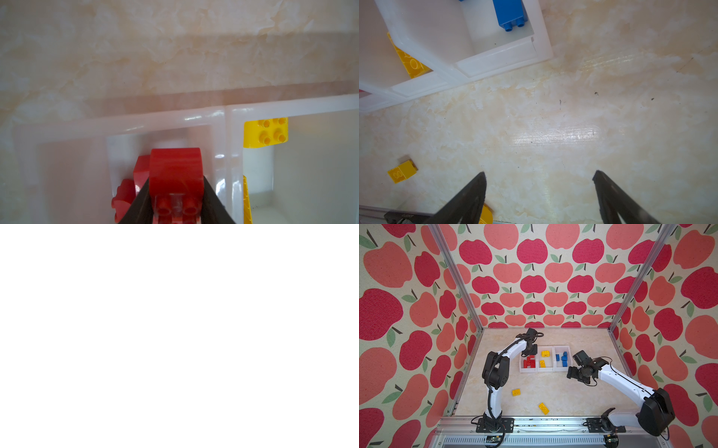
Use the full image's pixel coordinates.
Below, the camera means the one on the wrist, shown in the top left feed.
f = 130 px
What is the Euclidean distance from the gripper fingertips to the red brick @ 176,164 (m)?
around 0.029 metres
